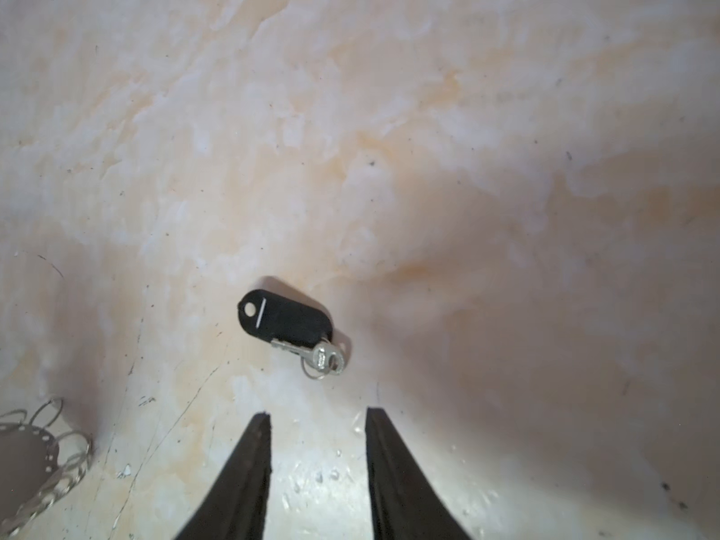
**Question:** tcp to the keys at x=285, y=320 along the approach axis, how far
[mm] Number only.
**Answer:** 55

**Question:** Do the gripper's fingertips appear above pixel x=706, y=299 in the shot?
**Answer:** no

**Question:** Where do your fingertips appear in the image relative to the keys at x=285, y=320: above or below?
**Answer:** below

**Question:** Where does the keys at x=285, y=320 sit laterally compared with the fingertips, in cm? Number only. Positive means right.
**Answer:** -1.4

